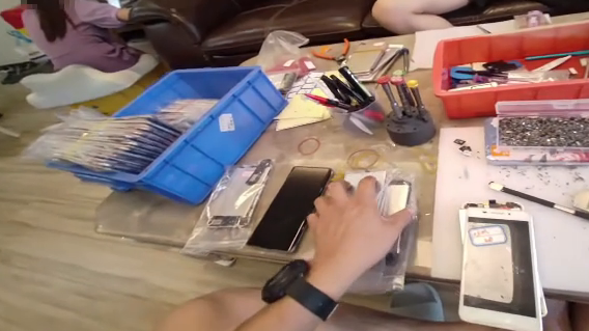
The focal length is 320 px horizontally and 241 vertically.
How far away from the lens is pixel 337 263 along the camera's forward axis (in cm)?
32.0

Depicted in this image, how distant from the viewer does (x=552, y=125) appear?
357 mm

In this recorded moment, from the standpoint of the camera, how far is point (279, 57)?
828 mm

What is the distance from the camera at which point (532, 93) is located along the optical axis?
379 millimetres

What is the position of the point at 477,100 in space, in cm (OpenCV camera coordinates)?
(27.0, -12.5, 42.2)

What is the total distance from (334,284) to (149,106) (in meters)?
0.654

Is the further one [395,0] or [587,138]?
[395,0]

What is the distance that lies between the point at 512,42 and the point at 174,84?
0.721m

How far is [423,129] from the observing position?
45.2cm

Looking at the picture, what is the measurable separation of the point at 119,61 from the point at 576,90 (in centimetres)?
216.7

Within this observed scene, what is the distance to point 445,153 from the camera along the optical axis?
1.429 feet

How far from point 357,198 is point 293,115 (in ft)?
1.128

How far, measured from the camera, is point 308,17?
1.145m

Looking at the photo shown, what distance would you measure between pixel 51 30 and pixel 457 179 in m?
2.100

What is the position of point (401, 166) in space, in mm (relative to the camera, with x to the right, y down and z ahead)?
(157, 5, 460)

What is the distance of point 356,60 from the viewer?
0.675 metres

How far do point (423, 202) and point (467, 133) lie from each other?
0.514ft

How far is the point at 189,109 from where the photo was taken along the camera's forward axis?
0.712m

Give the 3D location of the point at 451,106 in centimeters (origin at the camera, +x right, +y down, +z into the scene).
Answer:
(23.7, -11.6, 44.3)
